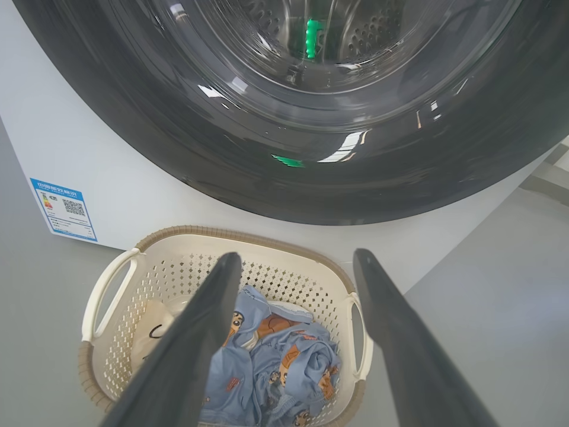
Q1. How far away from the viewer does the point at (78, 61) sit?
A1. It's 241 mm away.

Q2. How far away from the viewer does the point at (364, 193) sit?
A2. It's 298 mm away.

Q3. How far away from the viewer does the point at (565, 216) sit?
A3. It's 1081 mm away.

Q4. How far away from the viewer does the point at (555, 366) sit?
A4. It's 559 mm away.

Q5. How far away from the viewer does the point at (413, 159) sit?
A5. It's 274 mm away.

